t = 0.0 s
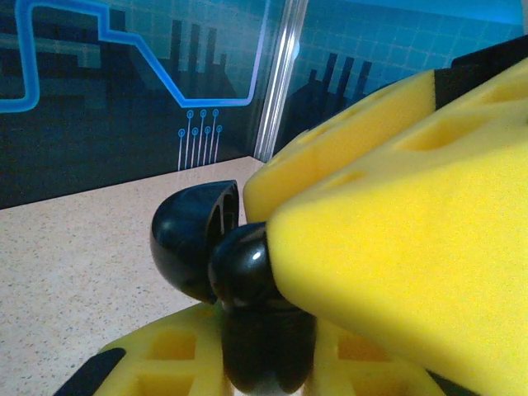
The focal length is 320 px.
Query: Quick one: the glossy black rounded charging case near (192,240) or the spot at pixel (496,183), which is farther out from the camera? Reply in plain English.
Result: The more distant is the glossy black rounded charging case near (192,240).
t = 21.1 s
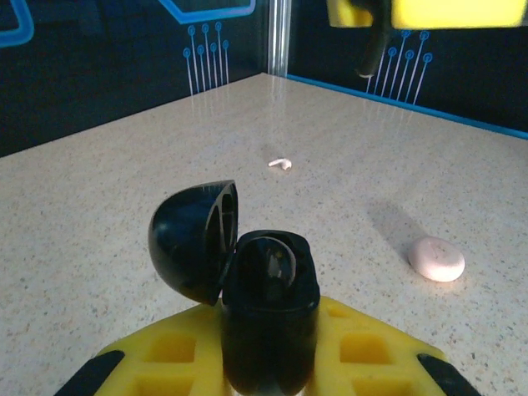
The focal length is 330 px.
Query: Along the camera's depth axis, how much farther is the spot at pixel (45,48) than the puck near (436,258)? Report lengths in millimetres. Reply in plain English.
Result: Something like 171 millimeters.
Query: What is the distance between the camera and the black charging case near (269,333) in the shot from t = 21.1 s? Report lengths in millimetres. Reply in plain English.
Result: Maybe 57 millimeters.
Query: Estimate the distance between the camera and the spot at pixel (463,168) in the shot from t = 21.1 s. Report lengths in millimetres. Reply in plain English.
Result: Roughly 470 millimeters from the viewpoint.
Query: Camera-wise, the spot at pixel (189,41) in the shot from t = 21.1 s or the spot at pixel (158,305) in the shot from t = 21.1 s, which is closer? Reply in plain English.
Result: The spot at pixel (158,305) in the shot from t = 21.1 s sits closer.
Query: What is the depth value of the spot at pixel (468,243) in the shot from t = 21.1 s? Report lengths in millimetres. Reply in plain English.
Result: I'd say 343 millimeters.
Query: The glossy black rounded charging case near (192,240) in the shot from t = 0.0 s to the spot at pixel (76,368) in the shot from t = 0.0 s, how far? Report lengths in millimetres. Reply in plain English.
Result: I get 313 millimeters.
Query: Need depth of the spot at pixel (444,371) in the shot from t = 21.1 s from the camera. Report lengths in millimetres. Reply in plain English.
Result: 55 millimeters or so.
